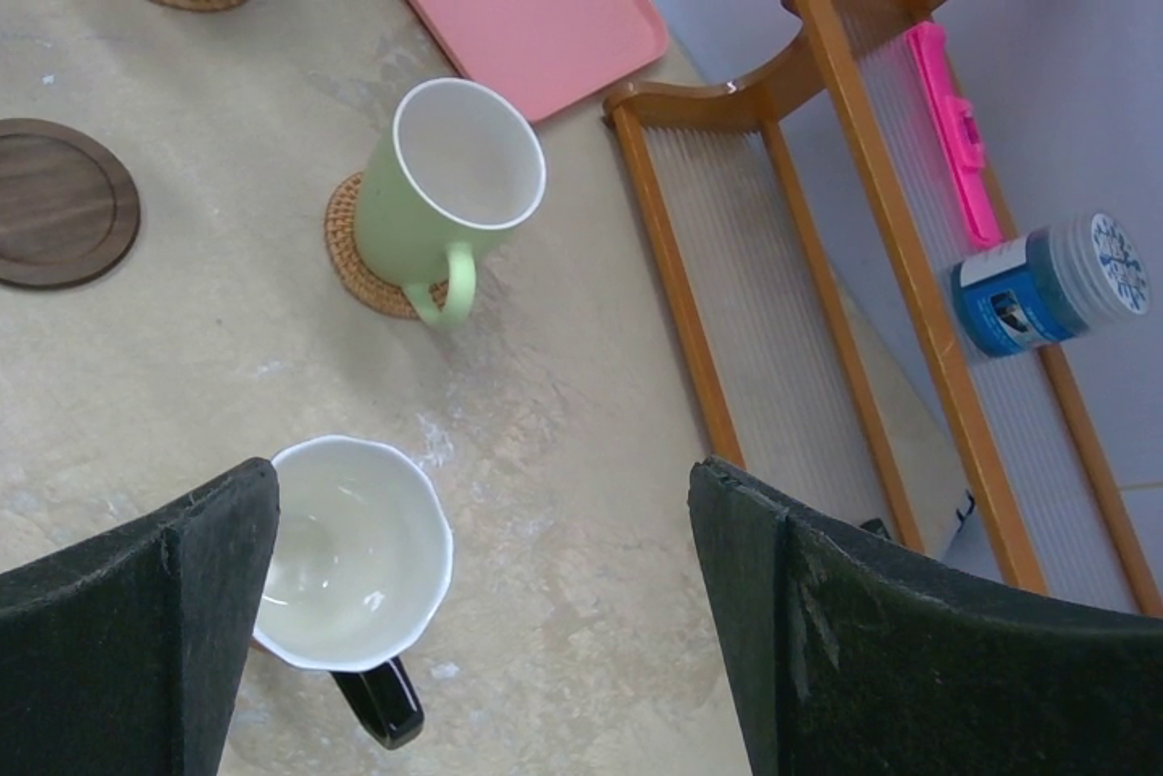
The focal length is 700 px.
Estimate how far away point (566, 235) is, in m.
0.494
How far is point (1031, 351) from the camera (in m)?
0.446
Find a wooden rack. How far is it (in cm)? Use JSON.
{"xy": [751, 290], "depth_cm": 56.4}
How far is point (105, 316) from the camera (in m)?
0.345
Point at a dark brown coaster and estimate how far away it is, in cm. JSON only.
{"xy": [28, 193], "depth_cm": 33.9}
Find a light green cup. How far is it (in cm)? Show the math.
Location: (451, 189)
Endpoints: (388, 281), (503, 101)
Apparent span = √((503 - 388)² + (281 - 101)²) = 214 px
Actual span ≈ 11.2 cm
Distance from the camera = focal length · actual span / apparent span = 700 · 11.2 / 214 = 36.6 cm
